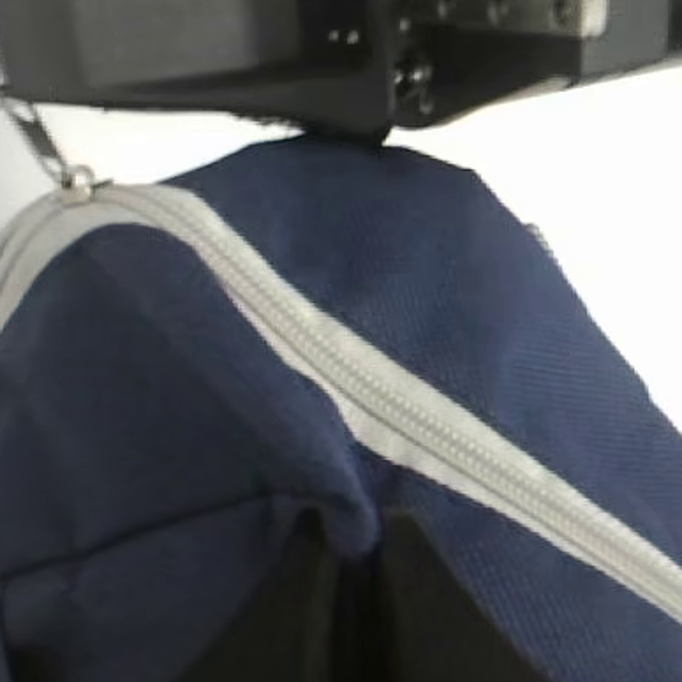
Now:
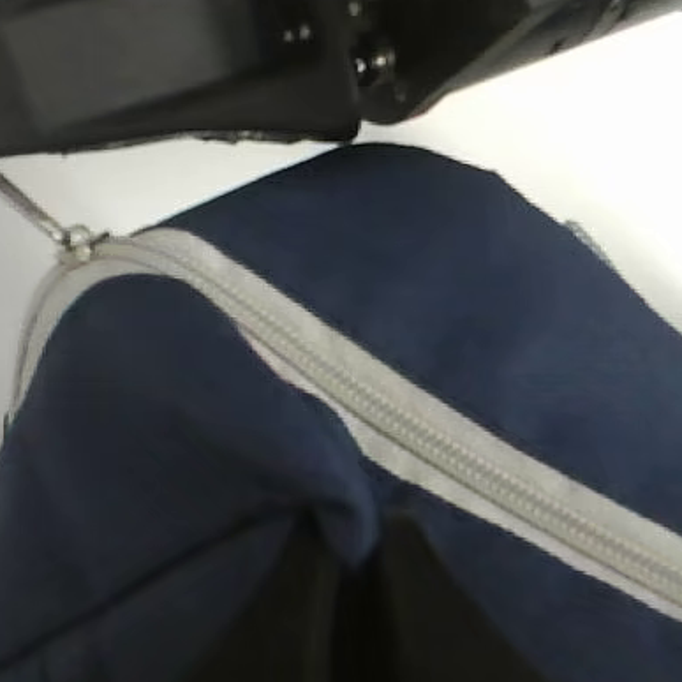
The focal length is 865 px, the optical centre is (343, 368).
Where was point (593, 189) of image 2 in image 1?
[524, 201]
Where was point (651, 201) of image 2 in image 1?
[572, 223]
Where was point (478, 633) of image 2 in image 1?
on the gripper
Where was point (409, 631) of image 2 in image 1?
on the gripper
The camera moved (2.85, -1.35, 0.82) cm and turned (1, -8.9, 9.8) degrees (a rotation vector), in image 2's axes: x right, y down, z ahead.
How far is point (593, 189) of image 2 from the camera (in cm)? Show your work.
Match in image 1: (524, 201)
Lens distortion: small
With the camera's turn undone = (524, 201) rotated by (-1, 8.9, -9.8) degrees = (637, 168)
Parallax in x = 637 − 593 = 44 px
Pixels from centre = 637 − 343 = 294 px
Depth = (focal length × move right − pixels from centre × move ahead) ÷ parallax = (865 × 2.85 − 294 × 0.82) ÷ 44 = (2465.25 − 241.08) ÷ 44 = 2224.17 ÷ 44 = 50.5 cm
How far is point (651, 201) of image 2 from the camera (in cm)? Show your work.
Match in image 1: (572, 223)
Lens distortion: small
With the camera's turn undone = (572, 223) rotated by (-1, 8.9, -9.8) degrees = (693, 181)
Parallax in x = 693 − 651 = 42 px
Pixels from centre = 693 − 343 = 350 px
Depth = (focal length × move right − pixels from centre × move ahead) ÷ parallax = (865 × 2.85 − 350 × 0.82) ÷ 42 = (2465.25 − 287) ÷ 42 = 2178.25 ÷ 42 = 51.9 cm
